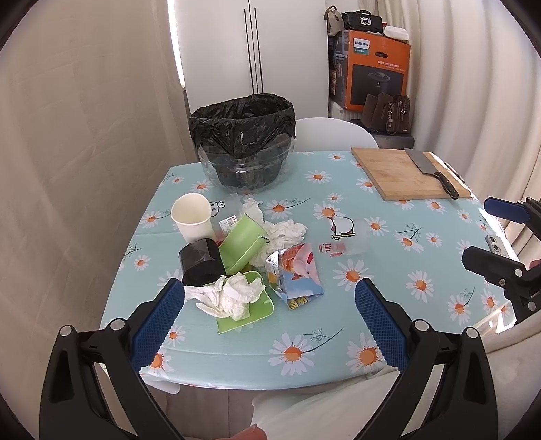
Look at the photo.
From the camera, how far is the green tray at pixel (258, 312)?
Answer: 270 mm
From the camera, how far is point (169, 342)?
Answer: 255 mm
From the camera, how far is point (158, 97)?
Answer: 847 mm
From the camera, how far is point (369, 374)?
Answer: 209 mm
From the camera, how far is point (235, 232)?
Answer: 351 mm
